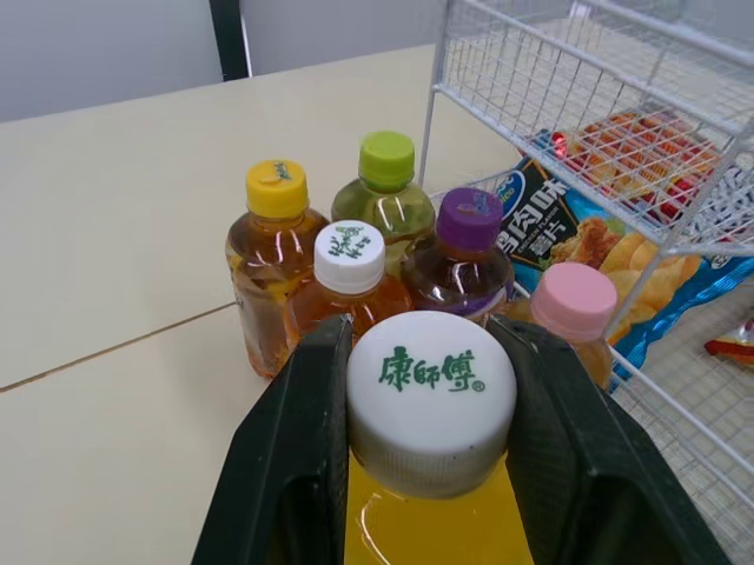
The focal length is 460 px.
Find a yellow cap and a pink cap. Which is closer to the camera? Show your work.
Yellow cap: at (276, 183), depth ≈ 21.9 cm
Pink cap: at (574, 299), depth ≈ 16.9 cm
Comparison: 16.9 < 21.9
Closer: pink cap
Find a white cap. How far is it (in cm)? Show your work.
Location: (430, 385)
Edges: (431, 312), (431, 497)
Apparent span = 497 - 312 = 185 px
Real span ≈ 3.3 cm
Depth = focal length × real span / apparent span = 460 × 3.3 / 185 = 8.2 cm
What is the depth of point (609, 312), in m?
0.167
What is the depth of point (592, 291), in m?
0.172
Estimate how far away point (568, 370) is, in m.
0.072
